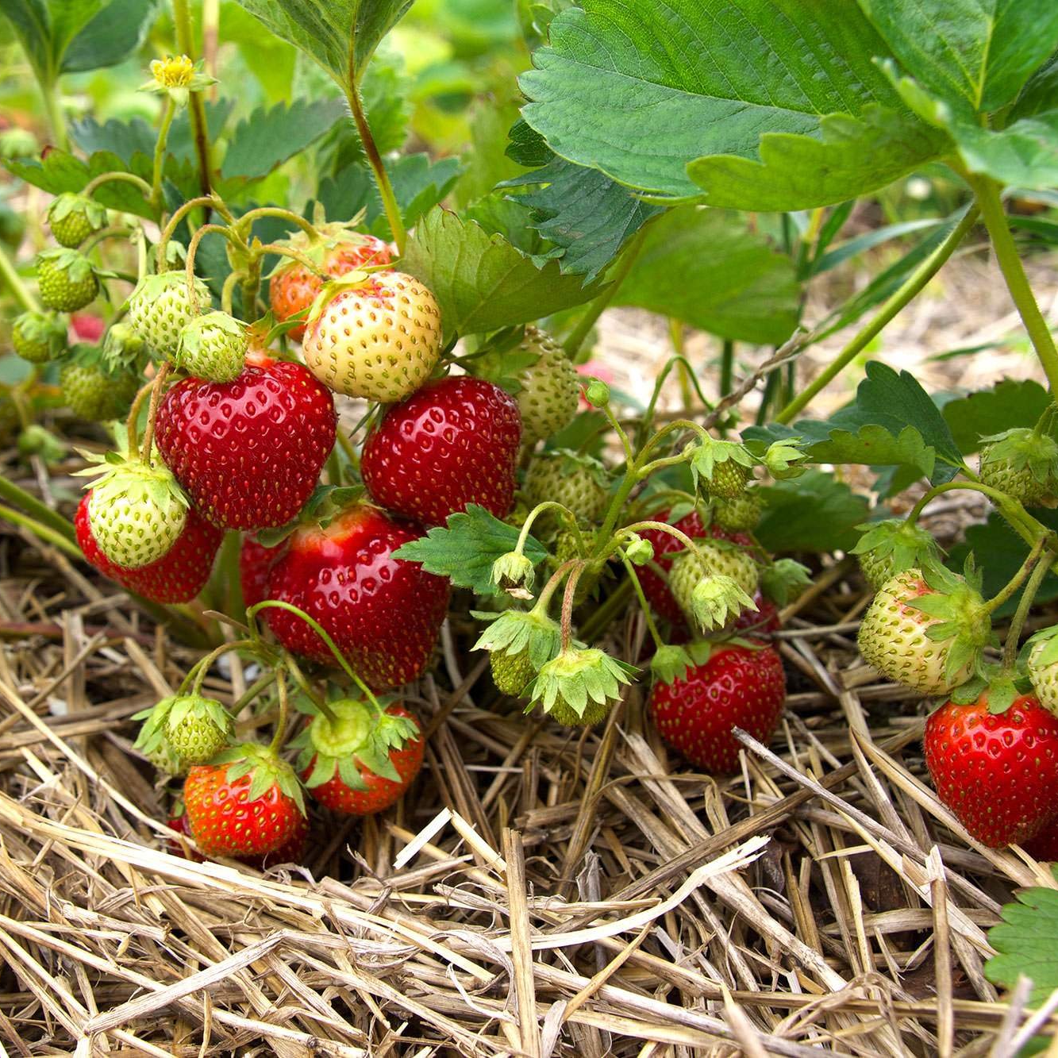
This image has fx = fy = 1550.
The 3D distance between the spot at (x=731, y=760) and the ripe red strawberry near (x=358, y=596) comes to 0.082 m.
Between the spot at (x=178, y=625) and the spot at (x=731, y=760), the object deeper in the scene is the spot at (x=178, y=625).
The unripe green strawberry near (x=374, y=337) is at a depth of 0.267 m.
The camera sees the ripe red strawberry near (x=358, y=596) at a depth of 0.284 m.
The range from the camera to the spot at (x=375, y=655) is 0.292 m.
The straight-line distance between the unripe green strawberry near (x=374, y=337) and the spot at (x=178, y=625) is 0.114 m.
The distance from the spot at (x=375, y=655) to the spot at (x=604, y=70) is 0.113 m.
